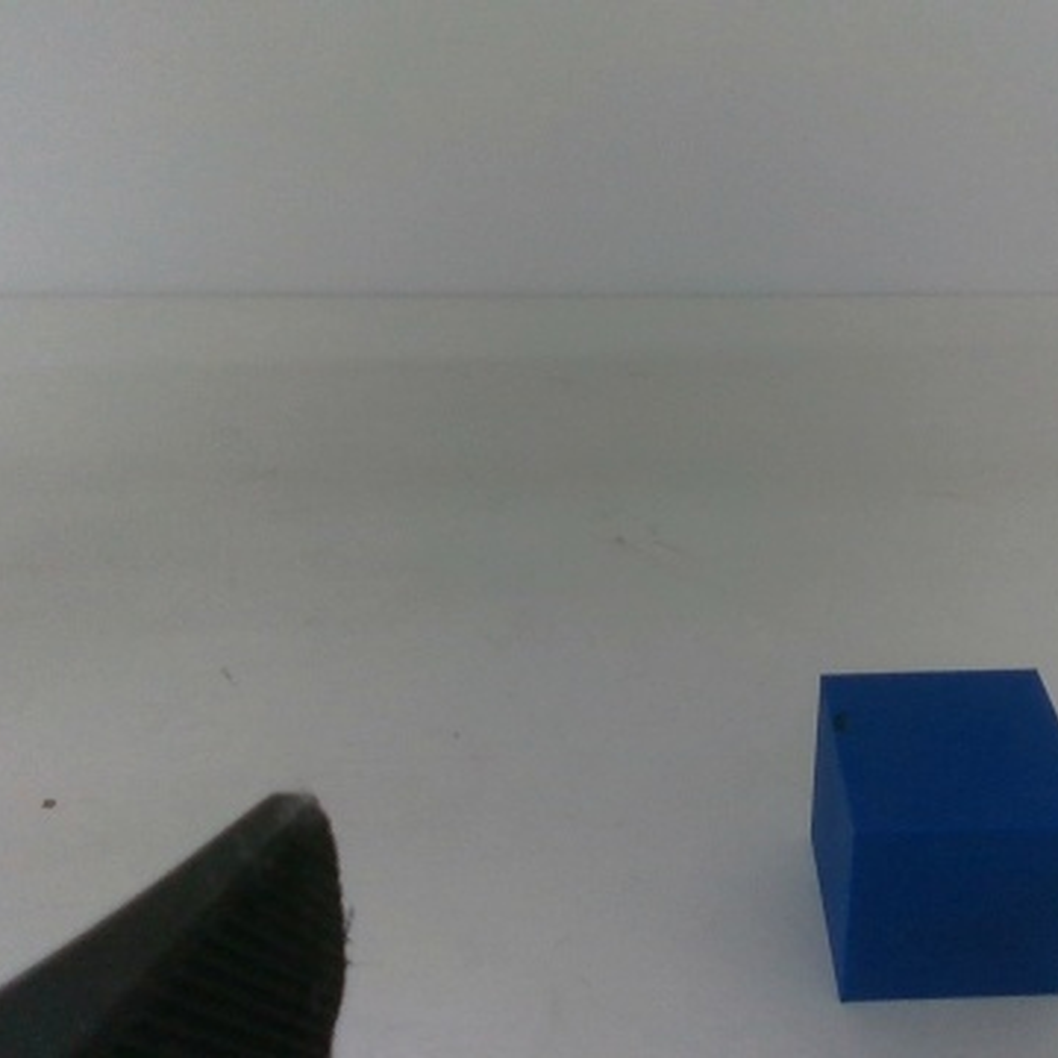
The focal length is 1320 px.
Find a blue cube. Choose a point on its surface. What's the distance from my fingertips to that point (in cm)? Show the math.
Where the fingertips would meet: pixel (738, 894), depth ≈ 11.9 cm
Blue cube: pixel (959, 827), depth ≈ 25.6 cm
Forward = object depth - fingertip depth = 25.6 - 11.9 = 13.7 cm
Right of the fingertips ≈ 5.1 cm
Down from the fingertips ≈ 2.4 cm
Distance = √(forward² + right² + down²) = √(13.7² + 5.1² + 2.4²) = 14.8 cm
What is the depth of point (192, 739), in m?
0.361
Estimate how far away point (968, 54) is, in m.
0.581
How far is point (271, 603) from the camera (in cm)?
41.7
